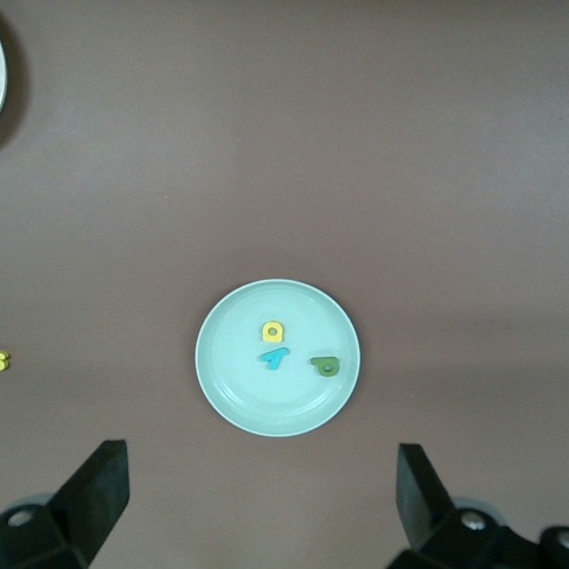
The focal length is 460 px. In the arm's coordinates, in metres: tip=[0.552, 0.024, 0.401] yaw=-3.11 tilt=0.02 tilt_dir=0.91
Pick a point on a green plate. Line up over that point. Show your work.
Green plate: at (276, 385)
Going straight down, the gripper lands at: (289, 291)
Gap right in the image ≈ -0.019 m
Gap up in the image ≈ -0.120 m
Image right, in the arm's axes = (cos(yaw), sin(yaw)) = (cos(-3.11), sin(-3.11)) = (-1.000, -0.032)
Image up, in the arm's axes = (-sin(yaw), cos(yaw)) = (0.032, -1.000)
Move = gap right × image right + gap up × image up = -0.019 × (-1.000, -0.032) + (-0.120) × (0.032, -1.000) = (0.015, 0.121) m
Target = tip + move = (0.552, 0.024) + (0.015, 0.121) = (0.567, 0.145) m
Length of the move = √(0.015² + 0.121²) = 0.122 m
Lined up before moving (within 0.02 m)? 0.122 ≥ 0.02, so no
